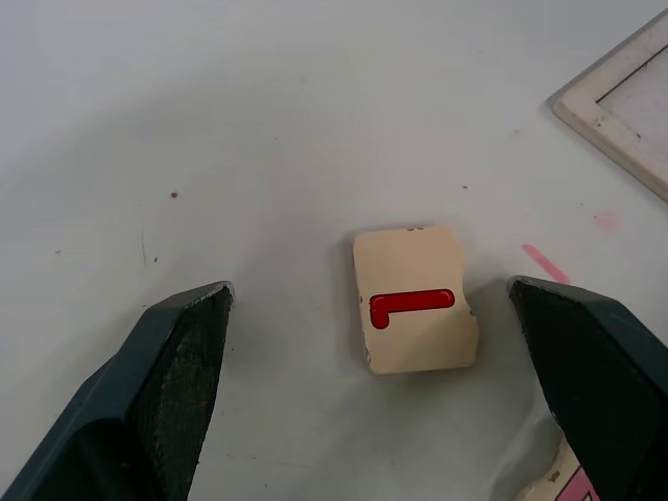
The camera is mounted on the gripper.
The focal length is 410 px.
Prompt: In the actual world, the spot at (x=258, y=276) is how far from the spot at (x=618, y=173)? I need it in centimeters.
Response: 10.6

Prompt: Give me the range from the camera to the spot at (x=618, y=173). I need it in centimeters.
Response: 11.7

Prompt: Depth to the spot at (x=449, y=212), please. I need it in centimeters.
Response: 11.3

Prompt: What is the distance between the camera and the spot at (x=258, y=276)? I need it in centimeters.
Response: 10.8

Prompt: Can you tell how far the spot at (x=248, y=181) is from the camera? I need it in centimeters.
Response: 11.8

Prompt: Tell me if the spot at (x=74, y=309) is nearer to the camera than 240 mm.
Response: Yes

